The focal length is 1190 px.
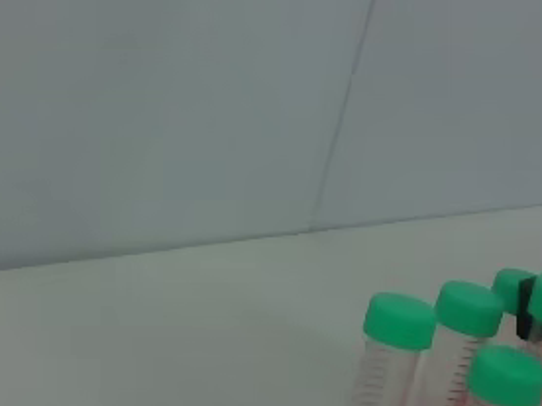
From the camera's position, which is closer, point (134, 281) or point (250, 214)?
point (134, 281)

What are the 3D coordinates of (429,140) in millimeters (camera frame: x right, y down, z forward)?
(110, -44, 859)

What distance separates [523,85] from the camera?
3.001ft

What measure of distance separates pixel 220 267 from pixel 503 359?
37.1 centimetres

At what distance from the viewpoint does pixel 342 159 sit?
0.797 meters

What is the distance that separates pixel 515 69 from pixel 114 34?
1.250 feet

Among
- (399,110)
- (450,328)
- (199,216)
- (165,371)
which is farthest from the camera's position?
(399,110)

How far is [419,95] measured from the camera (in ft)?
2.720

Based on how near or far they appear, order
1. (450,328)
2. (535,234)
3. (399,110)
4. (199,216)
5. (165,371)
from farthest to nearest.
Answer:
1. (535,234)
2. (399,110)
3. (199,216)
4. (165,371)
5. (450,328)

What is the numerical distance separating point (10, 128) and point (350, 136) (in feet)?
0.888

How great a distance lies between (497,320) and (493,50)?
0.505 m

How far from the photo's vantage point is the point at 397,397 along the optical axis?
0.372m

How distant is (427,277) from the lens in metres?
0.775

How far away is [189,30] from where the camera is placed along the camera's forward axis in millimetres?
654

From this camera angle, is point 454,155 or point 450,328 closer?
point 450,328

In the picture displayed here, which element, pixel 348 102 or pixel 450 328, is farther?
pixel 348 102

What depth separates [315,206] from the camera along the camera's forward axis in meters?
0.797

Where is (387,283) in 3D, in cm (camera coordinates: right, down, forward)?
(7.2, 5.0, 74.8)

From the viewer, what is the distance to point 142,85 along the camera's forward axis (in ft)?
2.116

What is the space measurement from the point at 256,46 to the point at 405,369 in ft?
1.184

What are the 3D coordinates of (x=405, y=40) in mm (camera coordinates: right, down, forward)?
(86, -106, 793)

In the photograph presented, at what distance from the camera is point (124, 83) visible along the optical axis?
2.084 feet

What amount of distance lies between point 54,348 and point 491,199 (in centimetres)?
49.1
